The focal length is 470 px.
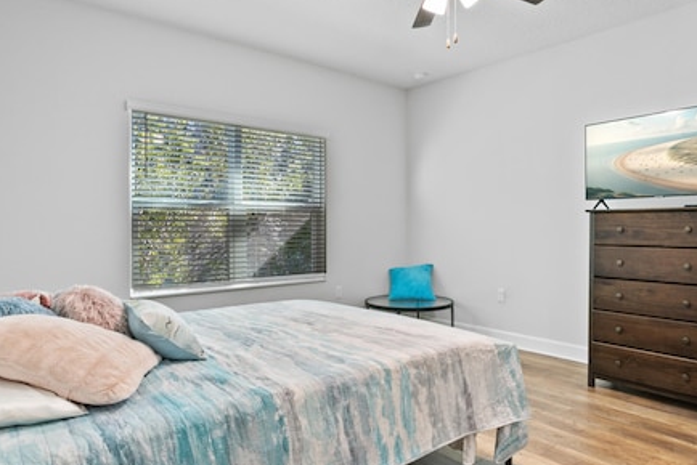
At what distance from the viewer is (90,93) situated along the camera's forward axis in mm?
3372

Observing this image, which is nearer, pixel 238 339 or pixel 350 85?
pixel 238 339

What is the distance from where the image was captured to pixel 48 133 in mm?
3223

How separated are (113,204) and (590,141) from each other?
3.49 m

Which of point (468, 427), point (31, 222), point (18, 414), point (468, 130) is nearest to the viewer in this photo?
point (18, 414)

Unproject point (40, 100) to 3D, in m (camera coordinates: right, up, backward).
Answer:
(-2.02, 0.87, -3.19)

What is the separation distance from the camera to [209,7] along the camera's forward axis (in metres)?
3.36

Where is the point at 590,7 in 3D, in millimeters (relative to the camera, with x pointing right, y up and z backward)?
(1723, 1606, -3264)

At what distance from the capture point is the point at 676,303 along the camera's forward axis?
113 inches

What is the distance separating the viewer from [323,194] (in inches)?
183

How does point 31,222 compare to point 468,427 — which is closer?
point 468,427

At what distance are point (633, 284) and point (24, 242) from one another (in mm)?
4016

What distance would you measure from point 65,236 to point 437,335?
103 inches

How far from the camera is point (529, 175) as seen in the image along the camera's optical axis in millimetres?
4244

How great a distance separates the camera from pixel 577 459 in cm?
230

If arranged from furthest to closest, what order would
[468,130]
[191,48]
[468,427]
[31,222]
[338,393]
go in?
1. [468,130]
2. [191,48]
3. [31,222]
4. [468,427]
5. [338,393]

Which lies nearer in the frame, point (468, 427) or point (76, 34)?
point (468, 427)

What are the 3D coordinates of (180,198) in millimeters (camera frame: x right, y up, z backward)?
(-1308, 272, -3757)

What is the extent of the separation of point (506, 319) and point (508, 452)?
2505 mm

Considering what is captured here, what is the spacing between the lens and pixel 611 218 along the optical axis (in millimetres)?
3204

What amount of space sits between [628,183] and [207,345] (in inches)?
115

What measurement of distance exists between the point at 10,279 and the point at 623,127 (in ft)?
13.7

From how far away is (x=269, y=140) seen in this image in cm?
426
